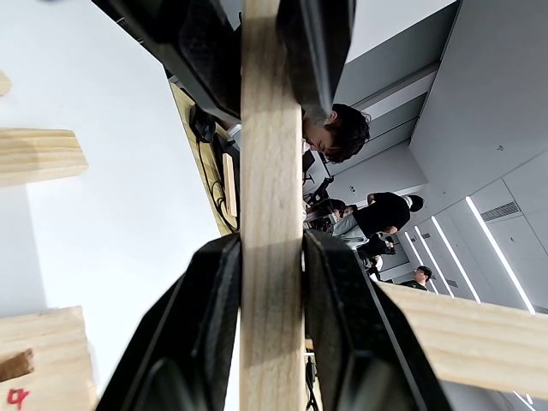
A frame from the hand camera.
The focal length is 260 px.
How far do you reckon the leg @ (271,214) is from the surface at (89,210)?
8.6 inches
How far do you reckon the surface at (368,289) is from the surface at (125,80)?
17.8 inches
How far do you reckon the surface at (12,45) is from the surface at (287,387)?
13.8 inches
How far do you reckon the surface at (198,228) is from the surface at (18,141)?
8.8 inches
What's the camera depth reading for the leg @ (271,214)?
3.5 inches
